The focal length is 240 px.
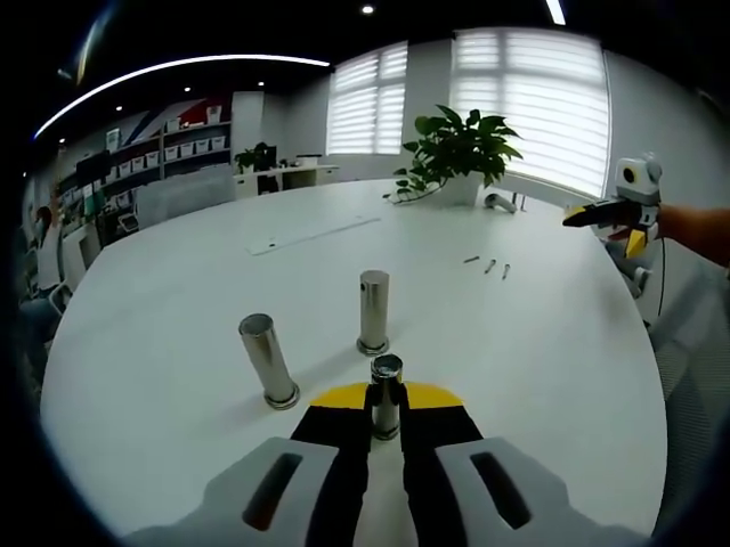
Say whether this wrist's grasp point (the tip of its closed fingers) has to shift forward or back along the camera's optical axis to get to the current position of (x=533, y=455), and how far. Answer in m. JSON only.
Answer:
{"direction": "back", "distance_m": 0.018}

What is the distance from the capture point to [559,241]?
0.523 metres

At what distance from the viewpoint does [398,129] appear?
268.1 cm

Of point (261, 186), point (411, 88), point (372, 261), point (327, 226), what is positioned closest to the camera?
point (372, 261)

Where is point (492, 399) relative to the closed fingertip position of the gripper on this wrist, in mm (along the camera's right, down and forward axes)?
(75, 28, 27)

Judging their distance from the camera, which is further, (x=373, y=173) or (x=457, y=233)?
(x=373, y=173)

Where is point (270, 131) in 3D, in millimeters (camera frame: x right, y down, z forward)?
(-2357, -3121, 4039)

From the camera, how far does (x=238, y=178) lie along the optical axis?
83.97 inches

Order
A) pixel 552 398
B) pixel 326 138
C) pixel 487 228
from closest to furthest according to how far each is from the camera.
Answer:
pixel 552 398 → pixel 487 228 → pixel 326 138

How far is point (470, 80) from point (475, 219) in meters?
2.401

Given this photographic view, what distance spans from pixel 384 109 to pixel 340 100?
1029 millimetres

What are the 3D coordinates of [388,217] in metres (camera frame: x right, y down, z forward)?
(0.016, -0.142, 0.547)

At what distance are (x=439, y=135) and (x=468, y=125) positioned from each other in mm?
111

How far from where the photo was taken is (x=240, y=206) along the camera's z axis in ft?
2.197

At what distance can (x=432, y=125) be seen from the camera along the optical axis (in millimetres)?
695

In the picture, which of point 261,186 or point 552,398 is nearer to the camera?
point 552,398

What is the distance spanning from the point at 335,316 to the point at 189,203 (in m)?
0.870

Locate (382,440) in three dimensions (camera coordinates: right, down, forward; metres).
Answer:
(0.001, 0.093, 0.115)

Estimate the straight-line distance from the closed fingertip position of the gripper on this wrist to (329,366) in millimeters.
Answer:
68

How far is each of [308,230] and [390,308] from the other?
0.277 meters

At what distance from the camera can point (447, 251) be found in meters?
0.383

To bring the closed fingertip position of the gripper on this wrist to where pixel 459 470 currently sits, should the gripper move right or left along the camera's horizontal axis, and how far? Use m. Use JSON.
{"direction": "right", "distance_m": 0.018}

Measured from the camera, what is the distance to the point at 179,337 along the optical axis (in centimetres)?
16.7

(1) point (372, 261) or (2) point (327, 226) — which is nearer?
(1) point (372, 261)

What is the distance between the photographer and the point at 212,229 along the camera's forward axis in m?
0.456

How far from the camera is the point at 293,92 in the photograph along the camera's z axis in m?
3.774
